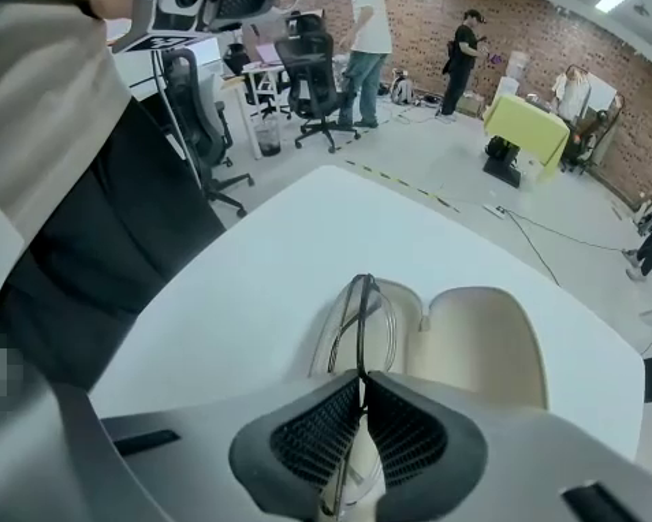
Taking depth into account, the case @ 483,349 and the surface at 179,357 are 0.261m apart.
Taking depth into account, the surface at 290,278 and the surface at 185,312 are 0.117m apart.
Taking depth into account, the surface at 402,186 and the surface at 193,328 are 1.641m apart.
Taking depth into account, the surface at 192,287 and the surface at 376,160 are 1.896m apart.
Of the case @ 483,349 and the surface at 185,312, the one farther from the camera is the surface at 185,312.
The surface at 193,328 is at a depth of 0.185m.
